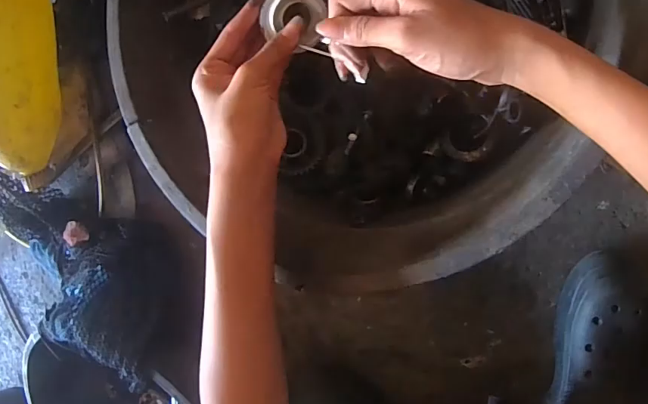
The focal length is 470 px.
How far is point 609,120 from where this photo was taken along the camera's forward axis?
206 millimetres

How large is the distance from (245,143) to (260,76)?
0.145ft

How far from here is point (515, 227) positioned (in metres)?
0.271

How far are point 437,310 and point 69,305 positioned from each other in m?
0.417

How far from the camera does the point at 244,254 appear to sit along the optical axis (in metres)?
0.298

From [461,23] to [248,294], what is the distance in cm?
21.0

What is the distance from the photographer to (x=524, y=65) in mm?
216

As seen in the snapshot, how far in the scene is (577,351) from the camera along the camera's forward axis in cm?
37.7

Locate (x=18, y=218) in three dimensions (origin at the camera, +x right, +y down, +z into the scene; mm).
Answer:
(-440, 38, 562)

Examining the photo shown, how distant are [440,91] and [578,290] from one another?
23.4cm

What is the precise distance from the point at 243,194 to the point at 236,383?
0.129 meters

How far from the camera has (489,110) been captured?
37.2cm

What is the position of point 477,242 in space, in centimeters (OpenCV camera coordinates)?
(9.7, 2.7, 28.5)

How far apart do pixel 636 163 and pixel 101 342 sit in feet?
1.650

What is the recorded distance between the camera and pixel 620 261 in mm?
373

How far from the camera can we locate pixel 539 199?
0.263 metres

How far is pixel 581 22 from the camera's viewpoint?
32.9 cm

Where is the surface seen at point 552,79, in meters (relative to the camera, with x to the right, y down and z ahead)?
(0.117, -0.062, 0.213)
